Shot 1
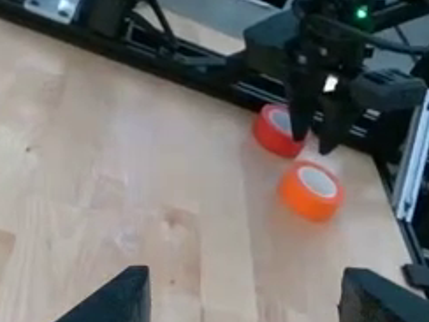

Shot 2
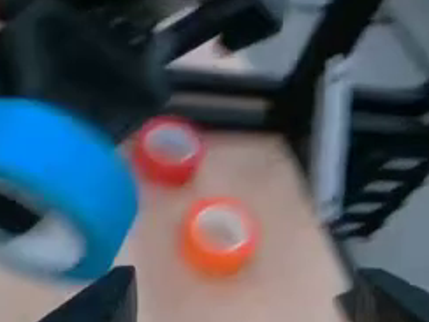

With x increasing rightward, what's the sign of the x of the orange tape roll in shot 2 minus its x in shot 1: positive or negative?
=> Negative
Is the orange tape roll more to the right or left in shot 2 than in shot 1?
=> Left
